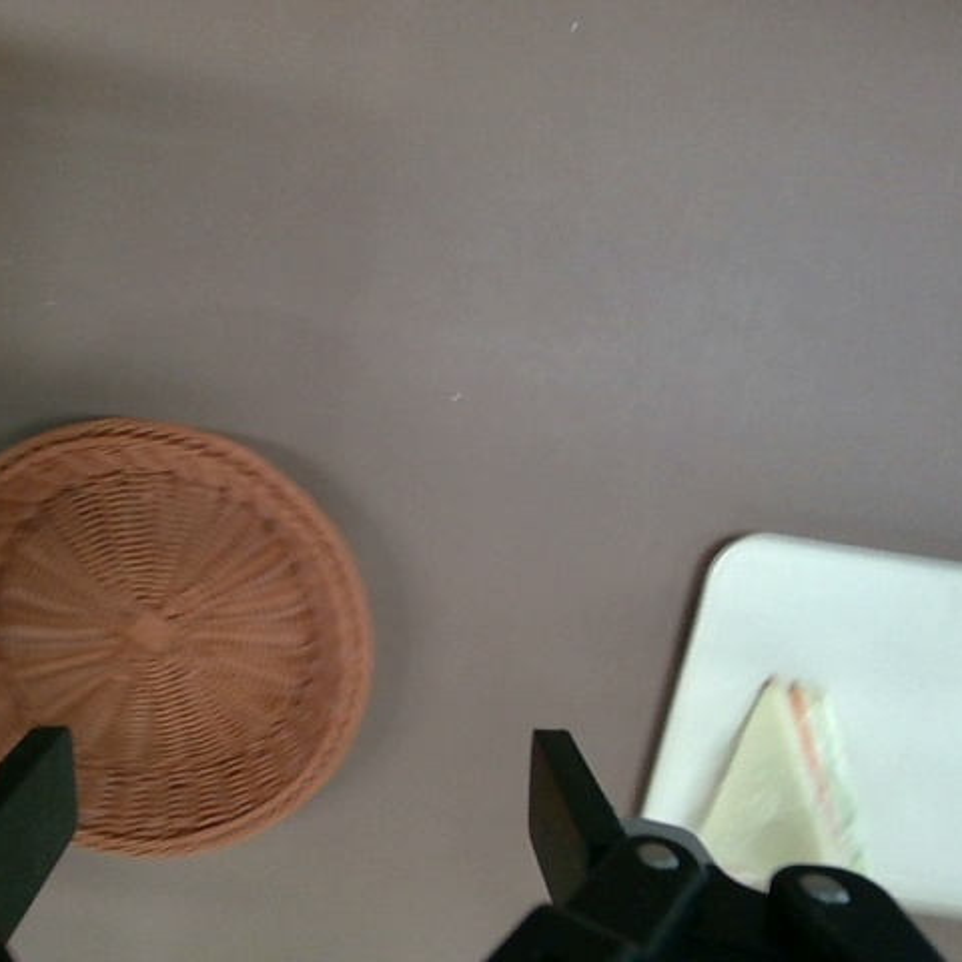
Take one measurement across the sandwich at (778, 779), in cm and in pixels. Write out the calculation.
True span: about 9.8 cm
Edge pixels: (715, 791), (845, 767)
Apparent span = sqrt((845 - 715)^2 + (791 - 767)^2) = 132 px
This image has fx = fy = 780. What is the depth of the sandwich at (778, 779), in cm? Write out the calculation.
Depth = focal length * true span / apparent span = 780 * 9.8 / 132 = 57.9 cm
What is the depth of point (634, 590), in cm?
54.3
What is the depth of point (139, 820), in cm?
52.5
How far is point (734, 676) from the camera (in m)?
0.553
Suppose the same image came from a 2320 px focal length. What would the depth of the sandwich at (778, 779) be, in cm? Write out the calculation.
Depth = focal length * true span / apparent span = 2320 * 9.8 / 132 = 172.2 cm
